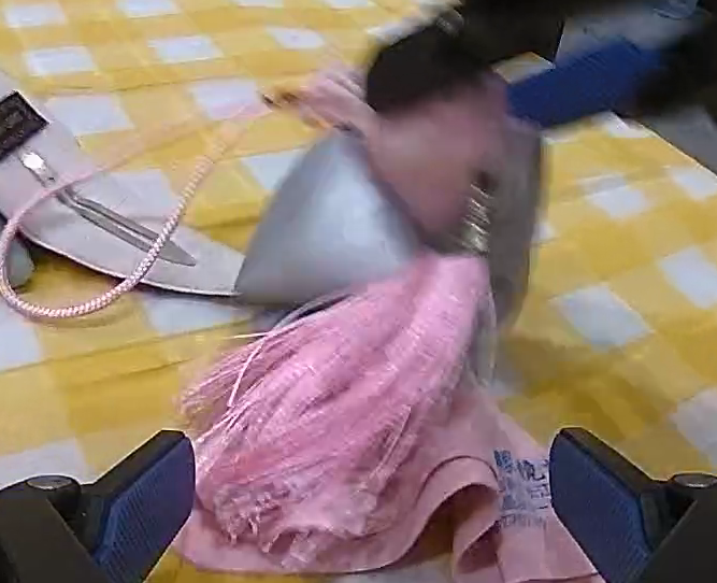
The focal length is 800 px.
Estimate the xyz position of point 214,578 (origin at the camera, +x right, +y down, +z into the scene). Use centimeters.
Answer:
(-3.0, 5.9, 15.8)

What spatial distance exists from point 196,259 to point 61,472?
0.267ft

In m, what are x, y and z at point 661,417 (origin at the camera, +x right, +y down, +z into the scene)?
(0.089, 0.038, 0.223)

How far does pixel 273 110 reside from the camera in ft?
1.041

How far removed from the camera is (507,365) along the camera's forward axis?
22.7 cm

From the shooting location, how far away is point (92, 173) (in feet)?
0.778

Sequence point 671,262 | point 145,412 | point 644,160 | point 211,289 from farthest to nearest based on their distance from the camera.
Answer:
1. point 644,160
2. point 671,262
3. point 211,289
4. point 145,412

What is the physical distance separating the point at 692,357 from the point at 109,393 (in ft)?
0.592

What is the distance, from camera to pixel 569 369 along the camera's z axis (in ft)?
0.758

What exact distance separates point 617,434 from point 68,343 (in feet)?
0.491

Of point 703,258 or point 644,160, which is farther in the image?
point 644,160

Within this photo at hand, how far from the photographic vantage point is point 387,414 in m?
0.158

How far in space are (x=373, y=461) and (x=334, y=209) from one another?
6.4cm

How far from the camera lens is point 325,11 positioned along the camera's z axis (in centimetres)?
42.0

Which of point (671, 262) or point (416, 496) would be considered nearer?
point (416, 496)

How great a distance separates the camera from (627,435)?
8.45 inches

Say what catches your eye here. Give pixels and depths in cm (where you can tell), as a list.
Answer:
- pink tassel (358,397)
- crumpled pink cloth (476,526): 16.2 cm
- cord (69,312)
- white pouch (25,150): 21.9 cm

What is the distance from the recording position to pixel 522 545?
0.556ft
